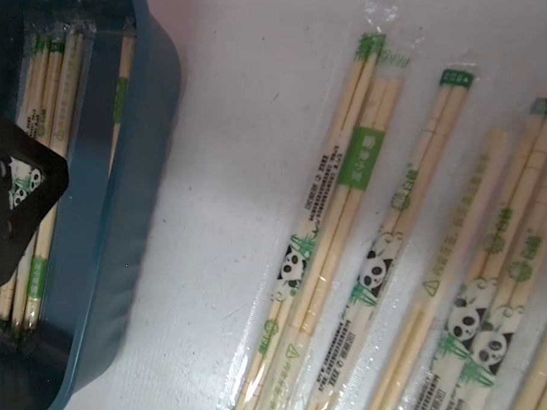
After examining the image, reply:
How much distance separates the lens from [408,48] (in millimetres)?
219

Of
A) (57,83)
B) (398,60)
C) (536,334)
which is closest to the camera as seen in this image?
(536,334)

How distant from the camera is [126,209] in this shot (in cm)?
20.4

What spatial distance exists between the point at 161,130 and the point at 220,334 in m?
0.115

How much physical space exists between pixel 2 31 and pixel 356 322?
287 mm

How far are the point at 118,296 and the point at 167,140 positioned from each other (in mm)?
92

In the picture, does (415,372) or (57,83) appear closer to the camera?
(415,372)

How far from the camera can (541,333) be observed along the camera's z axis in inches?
7.84

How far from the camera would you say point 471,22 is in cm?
21.5

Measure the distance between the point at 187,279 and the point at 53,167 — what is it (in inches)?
3.86

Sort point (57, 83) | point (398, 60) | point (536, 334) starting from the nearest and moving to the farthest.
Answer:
point (536, 334), point (398, 60), point (57, 83)

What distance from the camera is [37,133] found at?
258 mm

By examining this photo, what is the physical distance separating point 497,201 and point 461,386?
0.077 meters

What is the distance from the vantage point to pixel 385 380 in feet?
0.684

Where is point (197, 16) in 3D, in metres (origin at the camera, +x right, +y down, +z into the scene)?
(-0.047, -0.106, 0.247)

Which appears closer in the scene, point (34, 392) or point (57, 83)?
point (34, 392)

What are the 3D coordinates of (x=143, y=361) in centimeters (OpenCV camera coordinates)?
(-8.2, 9.3, 24.1)

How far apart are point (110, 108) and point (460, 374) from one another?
0.235m

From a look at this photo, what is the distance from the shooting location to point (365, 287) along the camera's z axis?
21.4cm

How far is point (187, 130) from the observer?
24.3 centimetres

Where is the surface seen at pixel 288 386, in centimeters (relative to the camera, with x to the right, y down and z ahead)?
(0.6, 8.9, 21.9)

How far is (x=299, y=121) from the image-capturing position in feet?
0.751

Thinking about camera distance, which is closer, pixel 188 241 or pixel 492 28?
pixel 492 28
